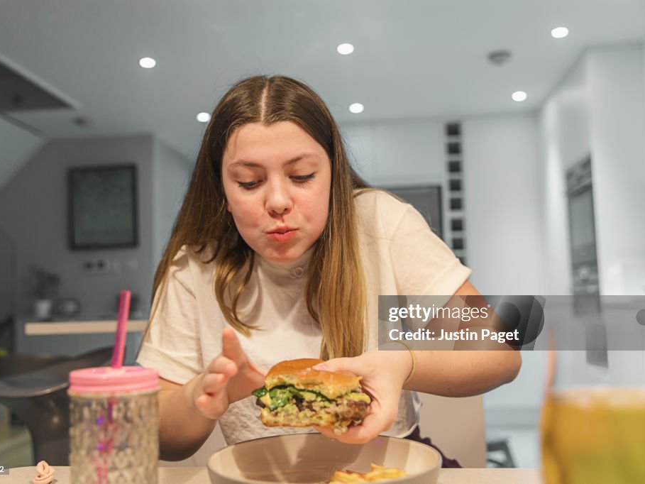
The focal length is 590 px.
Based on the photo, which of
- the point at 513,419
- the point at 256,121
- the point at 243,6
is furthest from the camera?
the point at 513,419

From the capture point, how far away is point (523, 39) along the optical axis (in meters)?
3.21

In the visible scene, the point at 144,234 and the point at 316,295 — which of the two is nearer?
the point at 316,295

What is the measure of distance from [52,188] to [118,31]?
81.9 inches

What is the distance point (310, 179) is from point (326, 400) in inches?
12.6

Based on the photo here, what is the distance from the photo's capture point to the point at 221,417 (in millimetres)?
843

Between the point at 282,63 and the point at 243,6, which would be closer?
the point at 243,6

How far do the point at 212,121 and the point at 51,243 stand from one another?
424cm

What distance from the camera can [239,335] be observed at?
85 cm

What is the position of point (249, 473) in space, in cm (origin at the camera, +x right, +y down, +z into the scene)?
(-7, 21, 53)

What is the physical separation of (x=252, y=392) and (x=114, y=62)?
3234 mm

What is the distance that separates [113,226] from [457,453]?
3995 mm

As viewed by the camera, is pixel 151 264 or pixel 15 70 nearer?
pixel 15 70

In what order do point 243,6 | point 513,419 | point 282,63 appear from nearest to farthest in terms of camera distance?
point 243,6
point 282,63
point 513,419

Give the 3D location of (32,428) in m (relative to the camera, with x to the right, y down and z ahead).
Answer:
(-0.74, 0.48, 1.49)

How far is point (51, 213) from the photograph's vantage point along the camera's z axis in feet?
15.1

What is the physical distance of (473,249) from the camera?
4.22 metres

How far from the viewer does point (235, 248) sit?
0.88 meters

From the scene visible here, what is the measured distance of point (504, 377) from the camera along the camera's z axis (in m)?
0.77

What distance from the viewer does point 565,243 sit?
3776mm

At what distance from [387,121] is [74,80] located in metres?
2.11

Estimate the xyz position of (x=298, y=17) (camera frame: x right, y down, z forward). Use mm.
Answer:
(-120, -1113, 2912)

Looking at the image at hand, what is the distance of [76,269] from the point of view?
14.8ft
